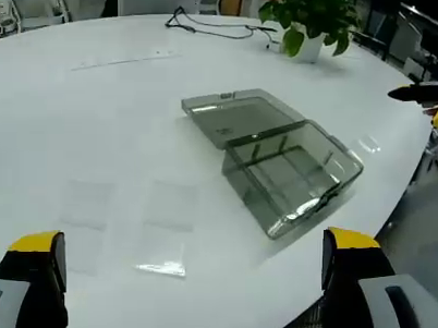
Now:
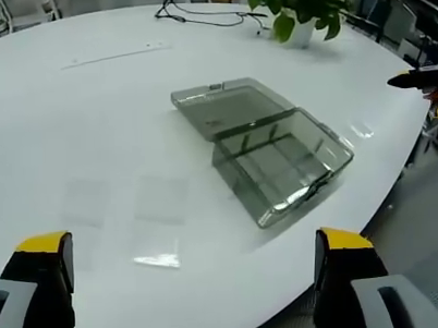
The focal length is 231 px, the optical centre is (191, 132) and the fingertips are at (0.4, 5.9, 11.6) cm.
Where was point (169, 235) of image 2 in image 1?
[175, 242]
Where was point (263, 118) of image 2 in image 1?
[273, 128]
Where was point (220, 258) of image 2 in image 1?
[228, 268]
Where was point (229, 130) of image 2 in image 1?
[240, 138]
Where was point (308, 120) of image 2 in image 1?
[319, 132]
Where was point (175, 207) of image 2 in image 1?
[183, 214]
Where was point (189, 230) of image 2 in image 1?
[196, 238]
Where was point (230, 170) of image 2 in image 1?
[241, 179]
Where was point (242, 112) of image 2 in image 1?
[253, 122]
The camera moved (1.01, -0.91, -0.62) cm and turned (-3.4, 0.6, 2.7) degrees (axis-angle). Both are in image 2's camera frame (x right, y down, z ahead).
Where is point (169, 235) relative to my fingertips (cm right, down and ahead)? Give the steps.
Same point in image 1: (175, 242)
Lens distortion: too large to triangulate
Depth by eye ~ 21.3 cm
Right of the camera ~ -2.3 cm
Down from the camera ~ 10.3 cm
Offset = (right, down, depth) - fingertips = (-2.3, 10.3, 21.3) - (0.4, 5.9, 11.6) = (-2.7, 4.4, 9.7) cm
If I closed now, would that point be between the fingertips? no
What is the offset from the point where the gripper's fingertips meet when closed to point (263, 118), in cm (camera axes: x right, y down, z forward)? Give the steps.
Same point in image 1: (273, 128)
Lens distortion: small
Corrected for the turn = (273, 128) rotated by (3.4, -0.6, -2.7) degrees = (270, 110)
Parallax in y = 110 - 118 = -8 px, too small to triangulate
Depth by eye ~ 29.7 cm
Right of the camera ~ 9.5 cm
Down from the camera ~ -1.9 cm
Offset = (right, down, depth) - fingertips = (9.5, -1.9, 29.7) - (0.4, 5.9, 11.6) = (9.1, -7.8, 18.1) cm
If I closed now, would that point be between the fingertips? no
